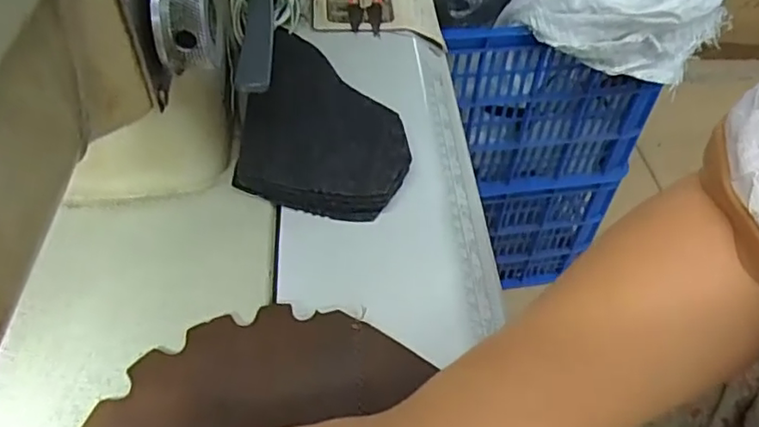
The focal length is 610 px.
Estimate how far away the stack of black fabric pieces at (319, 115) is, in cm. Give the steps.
Endpoints: (247, 98), (409, 167)
Actual size ≈ 10.9 cm
Apparent size = √((409 - 247)² + (167 - 98)²) = 176 px
Distance = focal length × actual size / apparent size = 610 × 10.9 / 176 = 37.8 cm
